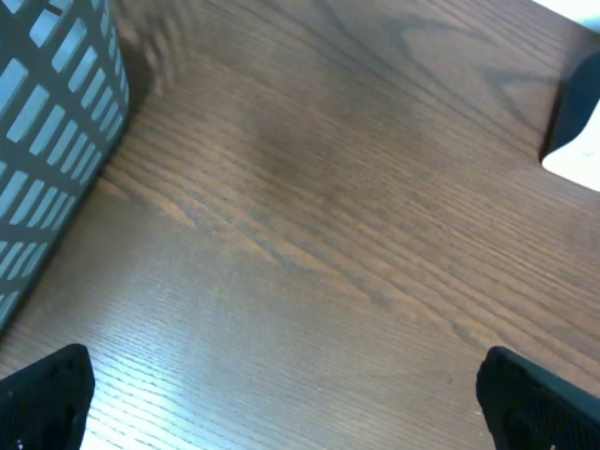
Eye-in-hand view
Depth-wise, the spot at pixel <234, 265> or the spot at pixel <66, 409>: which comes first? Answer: The spot at pixel <66, 409>.
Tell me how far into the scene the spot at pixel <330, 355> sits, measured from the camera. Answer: Around 34.6 centimetres.
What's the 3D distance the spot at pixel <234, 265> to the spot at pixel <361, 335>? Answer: Around 12.6 centimetres.
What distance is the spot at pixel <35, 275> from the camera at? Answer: Around 30.7 centimetres.
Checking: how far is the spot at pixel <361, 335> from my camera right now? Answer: Around 35.3 centimetres.
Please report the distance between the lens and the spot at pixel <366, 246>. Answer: Around 36.3 centimetres.
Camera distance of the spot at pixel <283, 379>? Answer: Around 33.6 centimetres.
